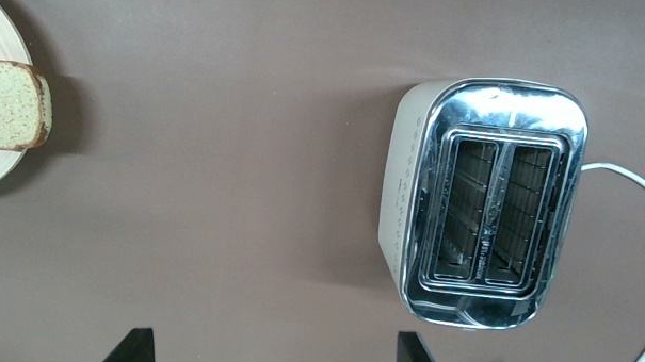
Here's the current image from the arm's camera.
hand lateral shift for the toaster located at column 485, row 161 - right: 19 centimetres
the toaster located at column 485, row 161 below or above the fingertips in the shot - above
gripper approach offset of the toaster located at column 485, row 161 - 25 centimetres
